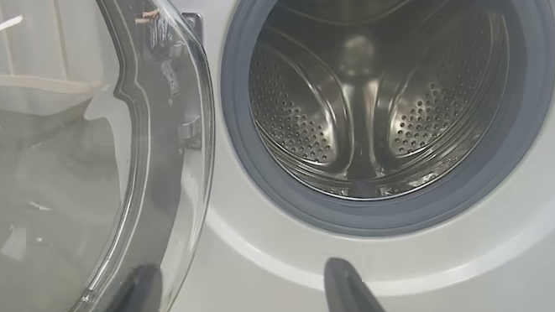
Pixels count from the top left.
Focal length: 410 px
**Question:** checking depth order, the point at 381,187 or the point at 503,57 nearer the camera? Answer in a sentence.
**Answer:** Comparing the point at 381,187 and the point at 503,57, the smaller distance from the camera belongs to the point at 503,57.

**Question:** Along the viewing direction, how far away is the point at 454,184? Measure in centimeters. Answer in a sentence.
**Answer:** The distance between the lens and the point at 454,184 is 46.2 cm.

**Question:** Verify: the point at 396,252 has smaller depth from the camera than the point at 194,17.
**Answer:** No

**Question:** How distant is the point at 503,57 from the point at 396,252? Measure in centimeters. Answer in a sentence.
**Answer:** A string stretched from the point at 396,252 to the point at 503,57 would measure 23.3 cm.

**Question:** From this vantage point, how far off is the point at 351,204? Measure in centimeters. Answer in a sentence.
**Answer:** Seen from the camera, the point at 351,204 lies at a depth of 49.0 cm.

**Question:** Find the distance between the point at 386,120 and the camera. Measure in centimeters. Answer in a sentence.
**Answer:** Measured from the camera, the point at 386,120 is 47.6 cm away.

